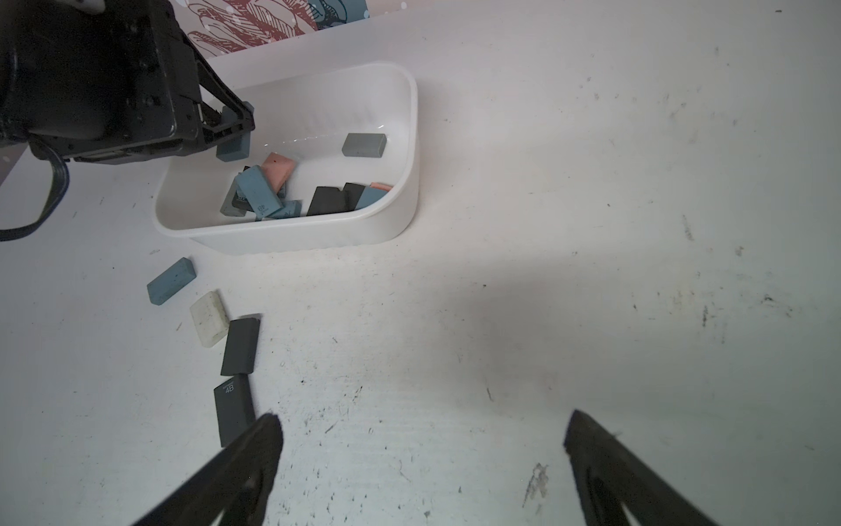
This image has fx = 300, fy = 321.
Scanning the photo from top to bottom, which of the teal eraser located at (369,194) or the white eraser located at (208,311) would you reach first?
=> the teal eraser
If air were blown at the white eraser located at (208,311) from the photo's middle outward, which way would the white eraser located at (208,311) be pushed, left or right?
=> left
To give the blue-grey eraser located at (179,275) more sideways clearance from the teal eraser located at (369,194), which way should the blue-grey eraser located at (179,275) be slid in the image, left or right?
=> left
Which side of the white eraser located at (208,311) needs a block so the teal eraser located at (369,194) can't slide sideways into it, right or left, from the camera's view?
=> right
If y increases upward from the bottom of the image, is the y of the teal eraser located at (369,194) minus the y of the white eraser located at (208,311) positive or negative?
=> positive
